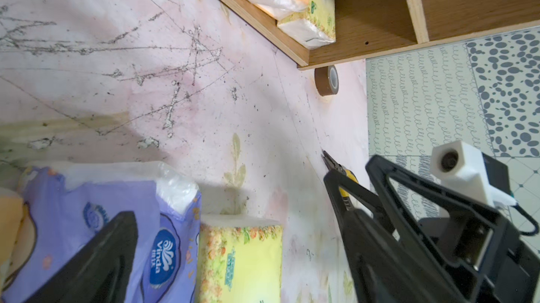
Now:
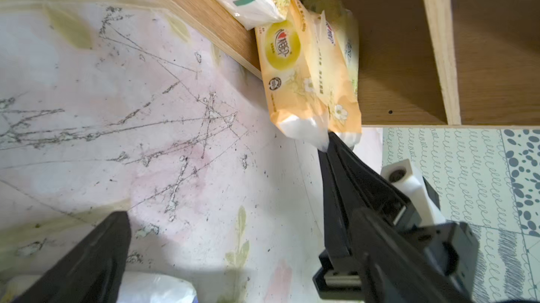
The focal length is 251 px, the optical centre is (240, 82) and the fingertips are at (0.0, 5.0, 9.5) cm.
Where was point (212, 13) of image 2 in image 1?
out of view
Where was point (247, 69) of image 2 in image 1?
[229, 6]
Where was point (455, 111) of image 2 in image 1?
[422, 27]
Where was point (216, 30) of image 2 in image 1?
out of view
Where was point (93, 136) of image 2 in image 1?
[86, 51]
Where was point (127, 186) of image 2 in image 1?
[124, 100]
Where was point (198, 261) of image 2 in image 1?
[199, 176]
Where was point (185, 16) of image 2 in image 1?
out of view
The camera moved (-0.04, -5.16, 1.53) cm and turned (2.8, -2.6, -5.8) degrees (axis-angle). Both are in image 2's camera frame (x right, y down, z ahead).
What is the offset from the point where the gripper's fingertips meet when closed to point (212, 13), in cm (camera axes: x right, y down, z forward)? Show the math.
In image 1: out of view, so can't triangulate
Depth by eye: about 21.3 cm
Right of the camera: about -2.3 cm
Down from the camera: about -5.5 cm
From the fingertips = (right, down, depth) - fingertips = (-2.3, -5.5, 21.3) - (0.0, 5.0, 9.5) = (-2.3, -10.5, 11.8) cm
Between the fingers? no
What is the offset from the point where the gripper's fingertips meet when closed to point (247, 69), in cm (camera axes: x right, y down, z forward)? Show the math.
In image 1: (229, 6)
Lens distortion: small, but non-square pixels can throw off triangulation
Depth by eye: about 26.0 cm
Right of the camera = (x - centre x) * depth / focal length = (247 - 240) * 26.0 / 251 = 0.7 cm
Down from the camera = (y - centre y) * depth / focal length = (69 - 82) * 26.0 / 251 = -1.3 cm
From the fingertips = (right, down, depth) - fingertips = (0.7, -1.3, 26.0) - (0.0, 5.0, 9.5) = (0.7, -6.3, 16.5) cm
Between the fingers? no
